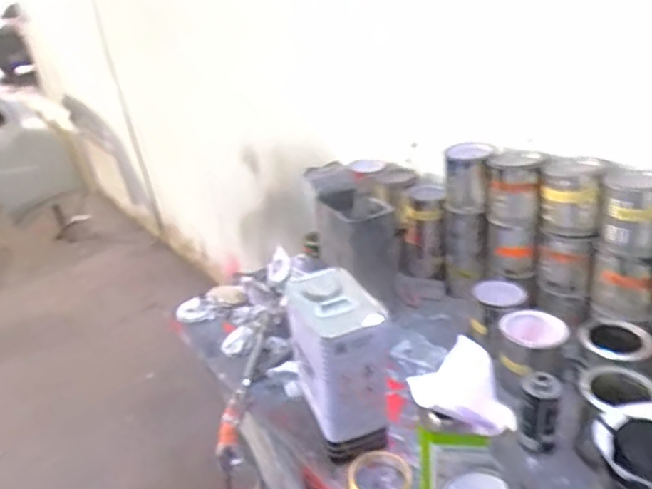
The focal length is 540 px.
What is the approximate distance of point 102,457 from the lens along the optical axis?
1903 millimetres

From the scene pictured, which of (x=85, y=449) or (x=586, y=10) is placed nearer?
(x=586, y=10)

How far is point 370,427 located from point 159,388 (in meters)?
1.521

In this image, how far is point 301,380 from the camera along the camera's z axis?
0.937 metres

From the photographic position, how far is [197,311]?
1.204 meters

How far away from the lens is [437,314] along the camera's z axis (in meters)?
1.144

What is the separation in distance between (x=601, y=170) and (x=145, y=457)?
5.446 ft

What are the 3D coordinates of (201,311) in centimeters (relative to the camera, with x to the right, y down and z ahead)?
(-28.1, 15.1, 120.3)

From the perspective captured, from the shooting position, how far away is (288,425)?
932 millimetres

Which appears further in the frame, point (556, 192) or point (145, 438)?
point (145, 438)

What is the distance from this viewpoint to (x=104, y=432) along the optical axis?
2.040 metres

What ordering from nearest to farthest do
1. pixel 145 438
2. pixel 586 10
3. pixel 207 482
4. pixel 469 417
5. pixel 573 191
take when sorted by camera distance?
pixel 469 417, pixel 573 191, pixel 586 10, pixel 207 482, pixel 145 438

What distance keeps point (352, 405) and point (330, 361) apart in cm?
9.3

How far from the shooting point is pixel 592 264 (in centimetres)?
93.8

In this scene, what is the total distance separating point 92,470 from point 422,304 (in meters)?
1.401

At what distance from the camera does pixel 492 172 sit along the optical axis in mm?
998

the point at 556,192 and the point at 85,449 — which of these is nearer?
the point at 556,192

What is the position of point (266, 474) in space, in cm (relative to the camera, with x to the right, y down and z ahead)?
(-11.0, 42.4, 97.7)

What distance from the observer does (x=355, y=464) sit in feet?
2.623

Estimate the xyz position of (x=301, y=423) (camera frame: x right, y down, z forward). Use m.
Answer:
(-0.042, 0.309, 0.918)

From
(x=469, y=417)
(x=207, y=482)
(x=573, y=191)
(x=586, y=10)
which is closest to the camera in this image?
(x=469, y=417)

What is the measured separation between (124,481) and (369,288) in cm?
124.5

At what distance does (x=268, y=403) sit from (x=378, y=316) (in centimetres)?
34.3
